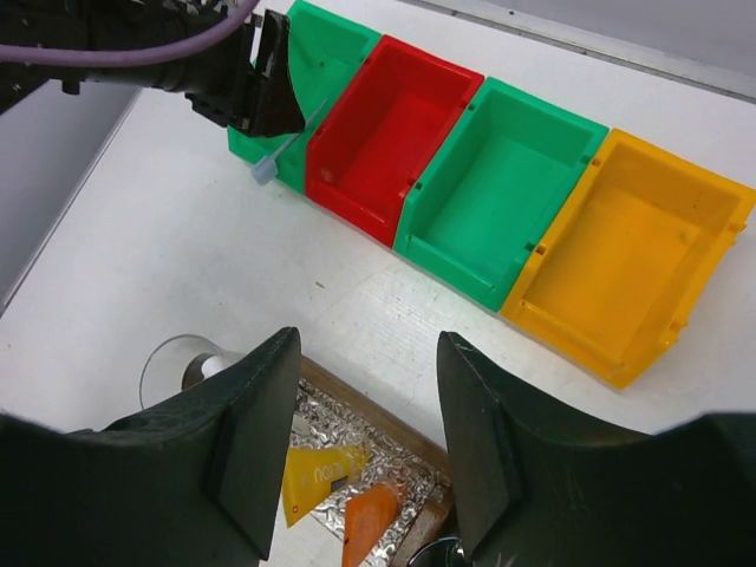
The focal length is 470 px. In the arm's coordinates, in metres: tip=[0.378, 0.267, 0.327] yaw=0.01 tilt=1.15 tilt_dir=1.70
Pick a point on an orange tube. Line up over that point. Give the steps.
Orange tube: pixel (373, 508)
Where the gripper would land: (460, 386)
Gap right in the picture: about -0.046 m
Gap up in the picture: about -0.084 m
Picture right, in the arm's axes = (cos(yaw), sin(yaw)) = (cos(0.01), sin(0.01)) = (1.000, 0.010)
Picture up, in the arm's axes = (-sin(yaw), cos(yaw)) = (-0.010, 1.000)
Move = gap right * picture right + gap up * picture up = -0.046 * (1.000, 0.010) + (-0.084) * (-0.010, 1.000) = (-0.045, -0.084) m
New position = tip + move = (0.378, 0.267) + (-0.045, -0.084) = (0.333, 0.183) m
Distance to move = sqrt((-0.045)^2 + (-0.084)^2) = 0.095 m
Lined up before moving (within 0.02 m)? 0.095 >= 0.02, so no
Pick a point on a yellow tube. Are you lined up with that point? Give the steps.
Yellow tube: pixel (315, 473)
Where the gripper would land: (460, 386)
Gap right in the picture: about -0.087 m
Gap up in the picture: about -0.063 m
Picture right, in the arm's axes = (cos(yaw), sin(yaw)) = (cos(0.01), sin(0.01)) = (1.000, 0.010)
Picture up, in the arm's axes = (-sin(yaw), cos(yaw)) = (-0.010, 1.000)
Move = gap right * picture right + gap up * picture up = -0.087 * (1.000, 0.010) + (-0.063) * (-0.010, 1.000) = (-0.086, -0.064) m
New position = tip + move = (0.378, 0.267) + (-0.086, -0.064) = (0.292, 0.203) m
Distance to move = sqrt((-0.086)^2 + (-0.064)^2) = 0.107 m
Lined up (within 0.02 m)? 0.107 >= 0.02, so no
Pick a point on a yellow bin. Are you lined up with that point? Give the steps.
Yellow bin: pixel (612, 280)
Where the gripper would land: (460, 386)
Gap right in the picture: about 0.146 m
Gap up in the picture: about 0.095 m
Picture right, in the arm's axes = (cos(yaw), sin(yaw)) = (cos(0.01), sin(0.01)) = (1.000, 0.010)
Picture up, in the arm's axes = (-sin(yaw), cos(yaw)) = (-0.010, 1.000)
Move = gap right * picture right + gap up * picture up = 0.146 * (1.000, 0.010) + 0.095 * (-0.010, 1.000) = (0.145, 0.096) m
New position = tip + move = (0.378, 0.267) + (0.145, 0.096) = (0.523, 0.363) m
Distance to move = sqrt(0.145^2 + 0.096^2) = 0.174 m
Lined up (within 0.02 m)? 0.174 >= 0.02, so no
